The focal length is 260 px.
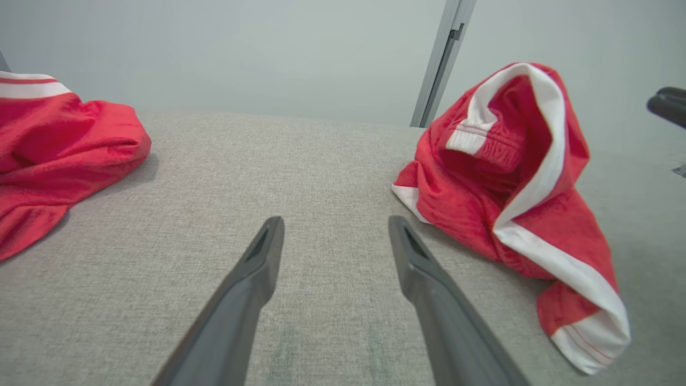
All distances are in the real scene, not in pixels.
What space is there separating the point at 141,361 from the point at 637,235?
17.65 inches

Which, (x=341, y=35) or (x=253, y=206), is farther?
(x=341, y=35)

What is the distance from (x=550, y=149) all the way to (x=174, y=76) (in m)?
0.727

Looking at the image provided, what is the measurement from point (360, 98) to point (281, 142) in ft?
1.372

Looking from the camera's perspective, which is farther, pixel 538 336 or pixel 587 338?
pixel 538 336

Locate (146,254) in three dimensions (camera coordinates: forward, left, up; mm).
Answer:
(174, 133, -35)

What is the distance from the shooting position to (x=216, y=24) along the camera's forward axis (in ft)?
1.770

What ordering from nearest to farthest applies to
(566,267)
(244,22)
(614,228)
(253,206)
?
(566,267) < (253,206) < (614,228) < (244,22)

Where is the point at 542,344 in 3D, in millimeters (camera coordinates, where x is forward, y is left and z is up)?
(161, -127, -91)

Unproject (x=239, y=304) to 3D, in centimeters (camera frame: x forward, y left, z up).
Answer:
(6.9, 2.7, -2.7)

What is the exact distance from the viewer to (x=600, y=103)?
2.386ft

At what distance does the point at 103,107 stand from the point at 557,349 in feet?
1.293

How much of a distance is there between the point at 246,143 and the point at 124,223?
0.491 ft

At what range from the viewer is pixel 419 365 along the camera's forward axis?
0.145 metres

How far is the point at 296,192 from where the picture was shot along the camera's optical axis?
0.786 feet

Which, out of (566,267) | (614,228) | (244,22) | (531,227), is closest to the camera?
(566,267)

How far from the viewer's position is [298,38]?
0.572 metres

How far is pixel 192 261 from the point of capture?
0.175 m

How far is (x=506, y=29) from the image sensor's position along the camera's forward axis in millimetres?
598

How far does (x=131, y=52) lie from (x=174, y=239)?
0.617 m

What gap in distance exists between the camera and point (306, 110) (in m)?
0.676

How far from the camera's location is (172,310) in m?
0.151

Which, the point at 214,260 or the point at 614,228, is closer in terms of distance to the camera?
the point at 214,260
